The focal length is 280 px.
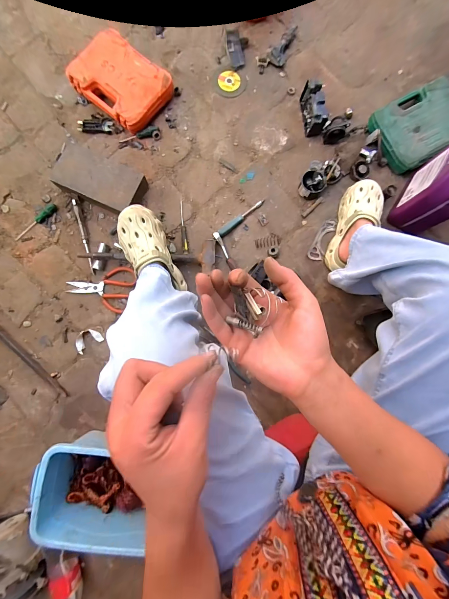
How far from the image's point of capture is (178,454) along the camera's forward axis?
19.3cm

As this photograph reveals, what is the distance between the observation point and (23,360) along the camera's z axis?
74.0cm

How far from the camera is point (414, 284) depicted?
0.418m

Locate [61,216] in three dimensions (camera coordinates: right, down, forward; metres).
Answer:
(-0.454, -0.231, 0.776)

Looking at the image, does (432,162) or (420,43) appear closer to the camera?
(432,162)

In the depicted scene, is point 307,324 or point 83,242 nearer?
point 307,324

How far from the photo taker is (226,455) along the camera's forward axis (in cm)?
31.5

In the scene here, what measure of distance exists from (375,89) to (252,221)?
525mm

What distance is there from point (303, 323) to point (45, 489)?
2.196 feet

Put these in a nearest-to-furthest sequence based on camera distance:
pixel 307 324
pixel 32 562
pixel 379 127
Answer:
pixel 307 324
pixel 32 562
pixel 379 127

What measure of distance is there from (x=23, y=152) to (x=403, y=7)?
1169mm

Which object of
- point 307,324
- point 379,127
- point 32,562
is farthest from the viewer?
point 379,127

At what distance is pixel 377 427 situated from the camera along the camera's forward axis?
0.267m

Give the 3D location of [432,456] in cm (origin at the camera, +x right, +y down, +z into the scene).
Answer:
(21.1, 16.0, 28.3)

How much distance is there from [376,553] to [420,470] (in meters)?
0.089

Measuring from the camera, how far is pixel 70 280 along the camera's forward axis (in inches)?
30.24

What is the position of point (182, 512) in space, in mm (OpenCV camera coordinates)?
(-30, 149, 195)

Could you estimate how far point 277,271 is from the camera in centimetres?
25.4

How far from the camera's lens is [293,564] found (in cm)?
25.9

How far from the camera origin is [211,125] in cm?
79.9

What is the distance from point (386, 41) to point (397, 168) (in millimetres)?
392

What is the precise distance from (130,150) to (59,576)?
1094 millimetres

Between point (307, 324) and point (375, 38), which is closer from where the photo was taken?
point (307, 324)
